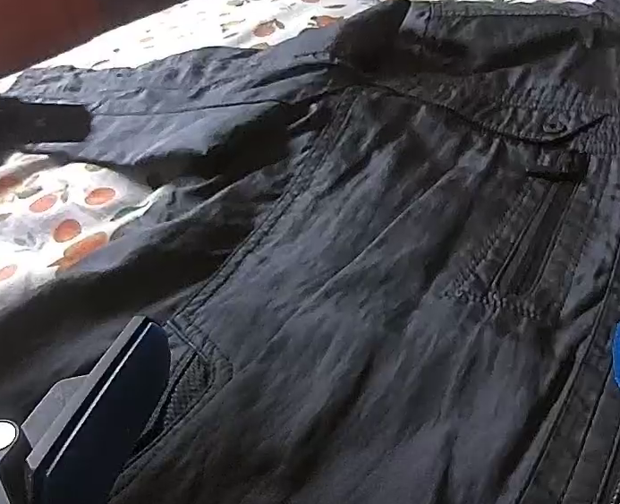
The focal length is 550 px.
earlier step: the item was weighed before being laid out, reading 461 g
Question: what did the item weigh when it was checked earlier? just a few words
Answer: 461 g

Question: Need the farther of pixel (294, 54) and pixel (330, 279) from the camera.
Answer: Looks like pixel (294, 54).

Question: Which one is more in the foreground, the black zip-up jacket at (483, 270) or pixel (77, 217)?
Answer: The black zip-up jacket at (483, 270).

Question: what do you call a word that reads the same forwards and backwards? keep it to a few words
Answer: a palindrome

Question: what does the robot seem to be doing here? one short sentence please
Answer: it seems to be handling a dark jacket laid out flat, maybe to fold it.

Question: Is pixel (211, 108) more than 900 millimeters from where the picture was taken?
Answer: no

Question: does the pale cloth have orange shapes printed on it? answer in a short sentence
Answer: yes, the pale cloth has orange shapes on it.

Question: Guess how far pixel (436, 464) is from the lens.
Answer: Looks like 154 millimeters.

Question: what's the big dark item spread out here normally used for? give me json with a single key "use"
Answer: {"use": "wearing over other clothes to keep warm"}

